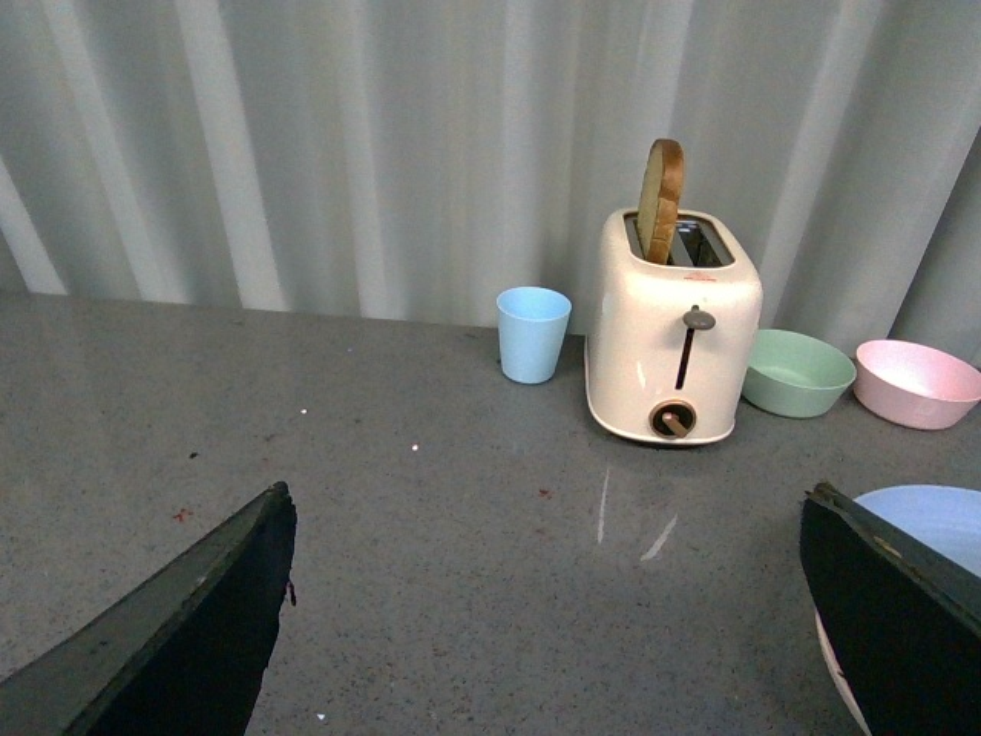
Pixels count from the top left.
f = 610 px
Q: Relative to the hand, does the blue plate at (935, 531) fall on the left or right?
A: right
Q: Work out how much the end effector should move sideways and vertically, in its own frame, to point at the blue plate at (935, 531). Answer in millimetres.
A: right 298, down 231
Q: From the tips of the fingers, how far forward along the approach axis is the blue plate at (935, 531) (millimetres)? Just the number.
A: 230
